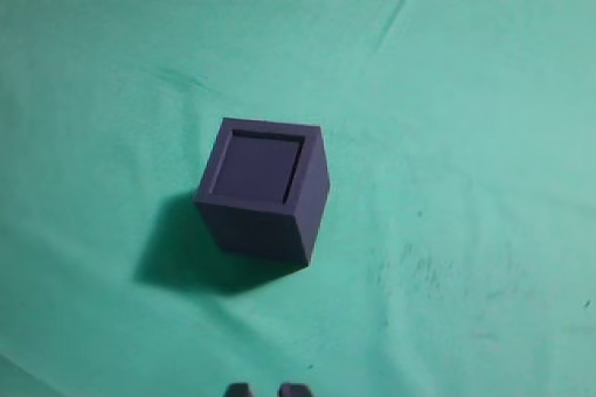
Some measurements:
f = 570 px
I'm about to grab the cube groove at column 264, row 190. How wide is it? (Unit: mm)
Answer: 57 mm
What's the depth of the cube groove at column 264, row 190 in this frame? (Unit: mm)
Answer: 425 mm
